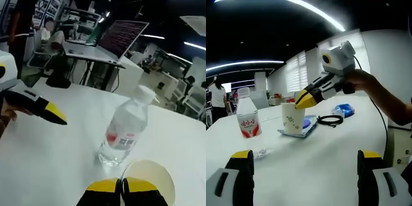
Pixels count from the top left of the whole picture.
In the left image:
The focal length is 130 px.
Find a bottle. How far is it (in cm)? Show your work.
Pixel: (123, 132)
Opposite edges: (112, 118), (141, 133)
Size in pixels = sqrt((141 - 112)**2 + (133 - 118)**2) = 33 px
True size ~ 5.5 cm
Distance = focal length * true size / size in pixels = 130 * 5.5 / 33 = 21.7 cm
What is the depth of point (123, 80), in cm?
182.3
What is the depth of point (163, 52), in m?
4.125
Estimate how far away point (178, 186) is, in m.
0.297
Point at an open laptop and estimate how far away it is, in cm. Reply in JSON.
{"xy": [123, 37], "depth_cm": 53.9}
